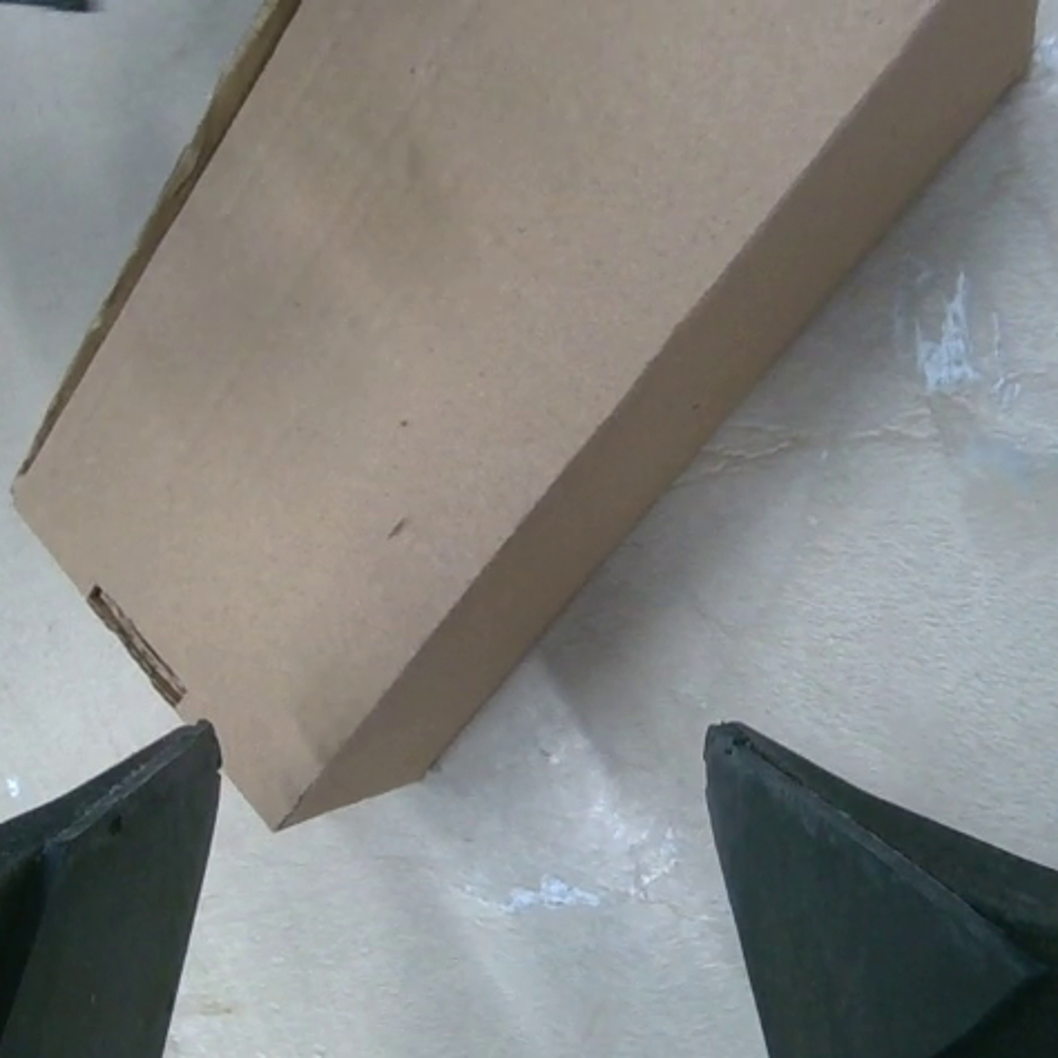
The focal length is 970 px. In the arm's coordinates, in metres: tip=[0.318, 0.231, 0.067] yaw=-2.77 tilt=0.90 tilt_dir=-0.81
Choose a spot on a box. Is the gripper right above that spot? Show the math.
Box: pixel (525, 213)
Spot straight below the gripper: (583, 675)
Offset right in the image ≈ 0.010 m (measured parallel to the ground, though from here the point appears left of the landing spot)
Offset up in the image ≈ 0.077 m
Image right, in the arm's axes = (cos(yaw), sin(yaw)) = (cos(-2.77), sin(-2.77)) = (-0.932, -0.363)
Image up, in the arm's axes = (-sin(yaw), cos(yaw)) = (0.363, -0.932)
Move = offset right * image right + offset up * image up = 0.010 * (-0.932, -0.363) + 0.077 * (0.363, -0.932) = (0.019, -0.075) m
Target = tip + move = (0.318, 0.231) + (0.019, -0.075) = (0.337, 0.156) m
Length of the move = sqrt(0.019^2 + (-0.075)^2) = 0.077 m
Lined up (within 0.02 m)? 0.077 >= 0.02, so no
